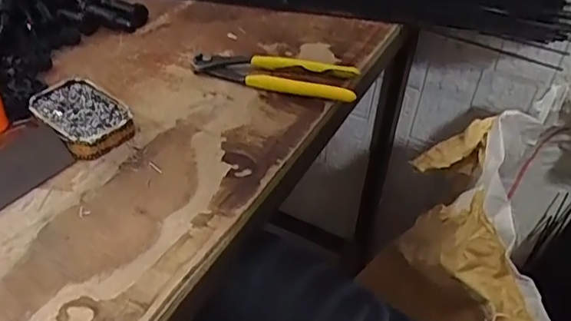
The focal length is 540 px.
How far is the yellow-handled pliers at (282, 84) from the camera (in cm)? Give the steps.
Edge pixels: (192, 67), (351, 90)
Real span across the view ≈ 16.0 cm
Span in the image = √((351 − 192)² + (90 − 67)²) = 161 px
Distance = focal length × real span / span in the image = 540 × 16.0 / 161 = 53.7 cm
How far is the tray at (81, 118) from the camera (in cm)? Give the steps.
Edge pixels: (54, 85), (115, 147)
Real span across the view ≈ 7.6 cm
Span in the image = √((115 − 54)² + (147 − 85)²) = 87 px
Distance = focal length × real span / span in the image = 540 × 7.6 / 87 = 47.2 cm
